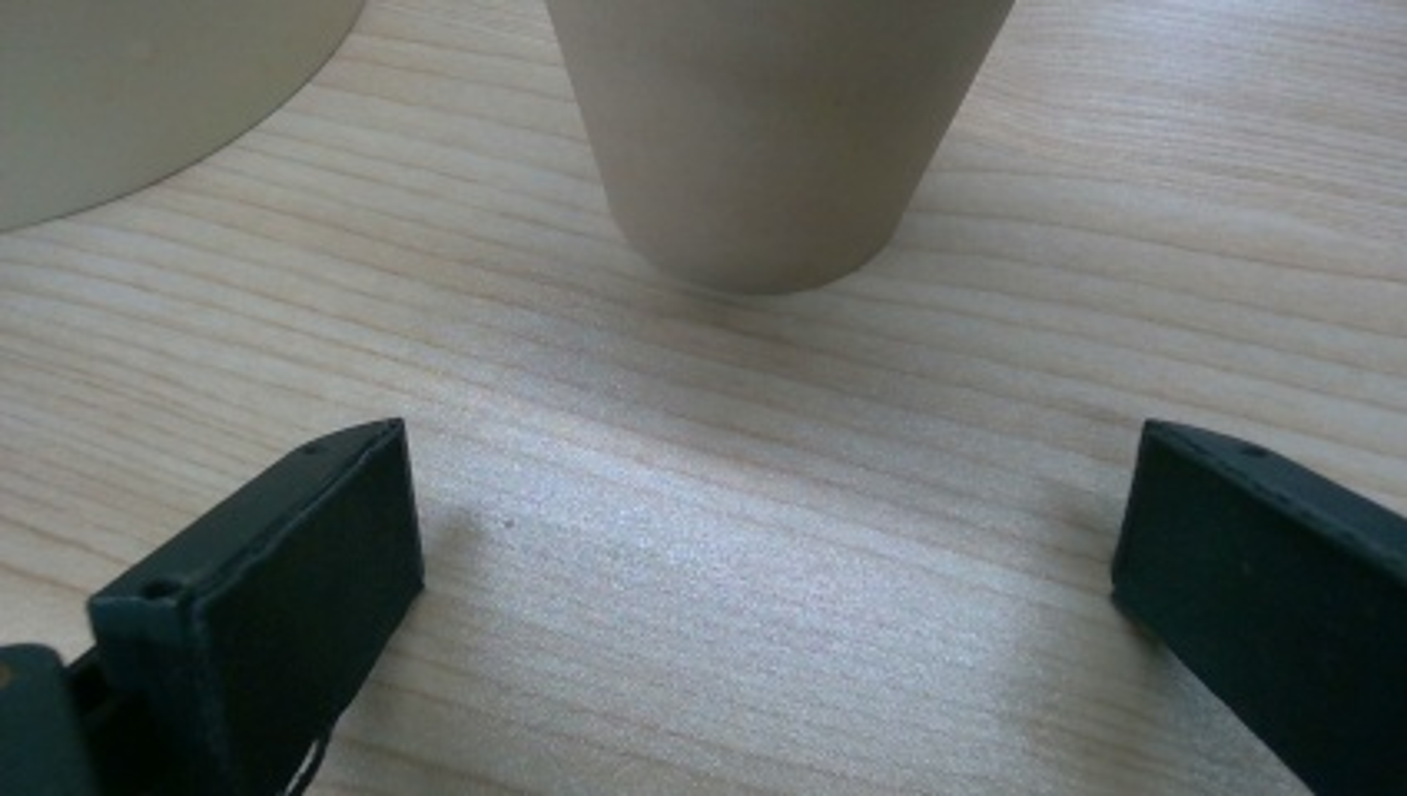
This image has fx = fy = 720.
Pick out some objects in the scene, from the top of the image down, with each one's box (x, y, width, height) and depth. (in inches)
beige cup: [548, 0, 464, 292], 3.3 in
beige round bowl: [0, 0, 362, 229], 4.5 in

